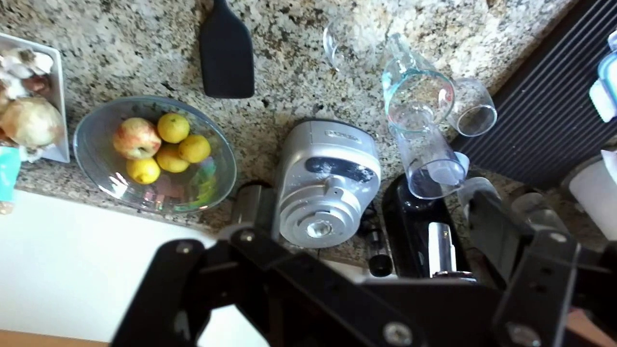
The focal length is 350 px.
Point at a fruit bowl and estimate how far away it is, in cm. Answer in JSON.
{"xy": [154, 203], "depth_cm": 72.8}
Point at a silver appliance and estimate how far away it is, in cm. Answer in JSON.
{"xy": [328, 169], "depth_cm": 66.9}
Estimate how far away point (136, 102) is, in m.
0.633
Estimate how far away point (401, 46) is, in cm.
55.9
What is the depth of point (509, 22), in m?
0.626
